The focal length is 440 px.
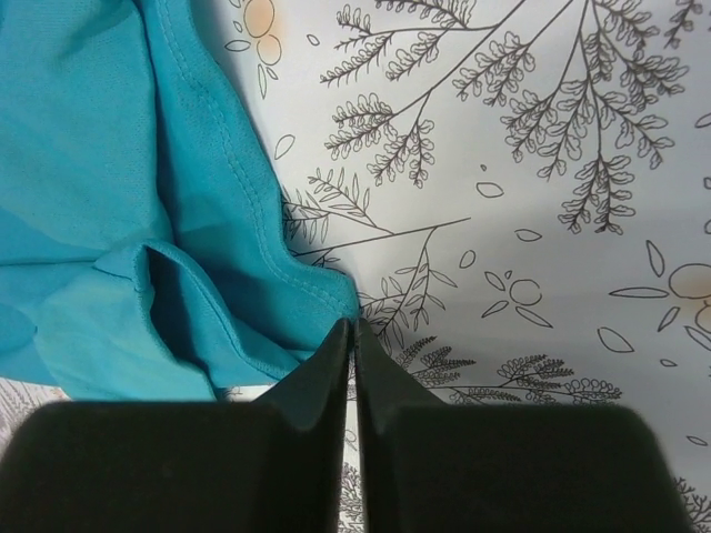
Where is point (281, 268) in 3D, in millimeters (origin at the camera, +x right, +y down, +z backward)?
(-27, -1, -157)

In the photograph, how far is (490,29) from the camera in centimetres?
10.0

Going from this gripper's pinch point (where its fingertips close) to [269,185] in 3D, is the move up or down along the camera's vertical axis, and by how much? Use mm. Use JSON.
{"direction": "up", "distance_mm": 48}

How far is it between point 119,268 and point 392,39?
6.00 inches

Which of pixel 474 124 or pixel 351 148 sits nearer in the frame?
pixel 474 124

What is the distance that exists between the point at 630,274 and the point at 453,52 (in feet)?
0.222

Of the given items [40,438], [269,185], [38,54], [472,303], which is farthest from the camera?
[38,54]

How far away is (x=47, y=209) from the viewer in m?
0.212

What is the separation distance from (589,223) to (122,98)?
0.555 ft

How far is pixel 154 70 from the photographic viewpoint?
0.517 feet

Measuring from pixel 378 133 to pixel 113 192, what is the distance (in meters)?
0.127

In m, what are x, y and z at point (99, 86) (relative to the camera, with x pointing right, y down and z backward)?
(-0.102, -0.074, -0.171)

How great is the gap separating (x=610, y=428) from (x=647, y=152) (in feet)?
0.268

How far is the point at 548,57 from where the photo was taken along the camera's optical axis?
3.76 inches

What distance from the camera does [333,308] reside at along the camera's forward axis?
0.154 meters

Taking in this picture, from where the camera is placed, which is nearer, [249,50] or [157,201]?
[249,50]

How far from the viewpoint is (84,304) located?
21.5cm

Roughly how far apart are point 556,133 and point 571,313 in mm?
45

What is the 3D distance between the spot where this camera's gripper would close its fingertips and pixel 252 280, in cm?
4.6

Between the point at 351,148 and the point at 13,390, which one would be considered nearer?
the point at 351,148

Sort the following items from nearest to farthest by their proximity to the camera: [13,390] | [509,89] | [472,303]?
[509,89]
[472,303]
[13,390]

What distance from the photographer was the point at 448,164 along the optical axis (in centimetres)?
11.6

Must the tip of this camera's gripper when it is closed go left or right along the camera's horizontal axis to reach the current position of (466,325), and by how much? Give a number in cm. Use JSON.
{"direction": "right", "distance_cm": 3.4}

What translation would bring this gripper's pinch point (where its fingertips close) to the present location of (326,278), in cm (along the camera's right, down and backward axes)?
(-0.9, -1.7, 0.0)

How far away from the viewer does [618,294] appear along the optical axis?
0.342 ft

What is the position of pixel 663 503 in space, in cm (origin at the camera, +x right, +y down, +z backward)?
(2.1, 1.6, -2.9)

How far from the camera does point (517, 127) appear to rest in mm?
104
